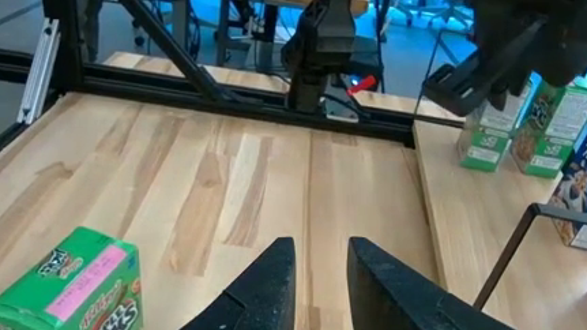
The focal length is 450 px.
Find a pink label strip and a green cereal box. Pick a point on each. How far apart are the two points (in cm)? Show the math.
Pink label strip: pixel (87, 281), depth ~ 24.0 cm
Green cereal box: pixel (68, 310), depth ~ 22.5 cm
Offset in the image plane ~ 1.1 cm
Depth offset = 24.0 - 22.5 = 1.5 cm
Straight-line distance = sqrt(offset in the image plane**2 + depth offset**2) = sqrt(1.1**2 + 1.5**2) = 1.9 cm
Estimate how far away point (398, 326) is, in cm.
7.3
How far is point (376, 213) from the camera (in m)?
0.539
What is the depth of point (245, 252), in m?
0.450
